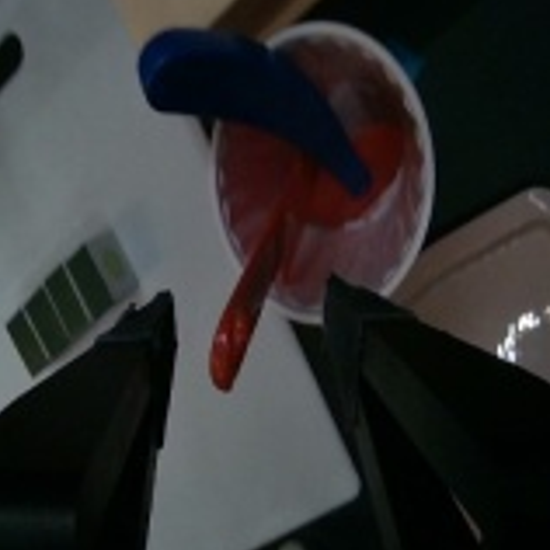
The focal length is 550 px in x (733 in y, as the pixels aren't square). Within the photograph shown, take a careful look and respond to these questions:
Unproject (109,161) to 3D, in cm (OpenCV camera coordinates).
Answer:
(-12.3, -6.3, 39.2)

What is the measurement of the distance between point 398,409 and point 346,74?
189mm

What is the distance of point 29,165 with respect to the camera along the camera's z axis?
40.8cm

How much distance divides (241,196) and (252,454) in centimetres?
17.6

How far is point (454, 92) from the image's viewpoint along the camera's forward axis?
1.086 ft

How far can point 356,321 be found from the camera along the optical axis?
126mm

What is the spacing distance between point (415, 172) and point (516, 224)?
104 millimetres

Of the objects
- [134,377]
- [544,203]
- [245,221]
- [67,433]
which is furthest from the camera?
[544,203]

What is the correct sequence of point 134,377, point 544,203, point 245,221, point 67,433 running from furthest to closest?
point 544,203 → point 245,221 → point 134,377 → point 67,433

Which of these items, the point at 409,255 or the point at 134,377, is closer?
the point at 134,377

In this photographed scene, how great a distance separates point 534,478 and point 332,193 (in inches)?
10.44

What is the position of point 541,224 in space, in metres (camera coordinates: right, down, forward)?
(0.154, -0.022, 0.329)

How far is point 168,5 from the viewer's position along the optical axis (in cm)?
24.7

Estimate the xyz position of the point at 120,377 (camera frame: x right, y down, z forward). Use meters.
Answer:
(-0.028, 0.014, 0.098)

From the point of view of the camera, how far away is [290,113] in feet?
0.84

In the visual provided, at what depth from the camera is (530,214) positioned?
0.33m

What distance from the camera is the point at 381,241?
296 millimetres

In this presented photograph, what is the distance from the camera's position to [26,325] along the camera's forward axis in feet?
1.27

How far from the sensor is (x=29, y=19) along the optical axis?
0.39m

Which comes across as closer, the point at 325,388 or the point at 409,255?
the point at 409,255

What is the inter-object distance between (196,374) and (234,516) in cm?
8.7

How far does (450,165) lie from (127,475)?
278 millimetres

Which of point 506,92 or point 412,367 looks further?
point 506,92
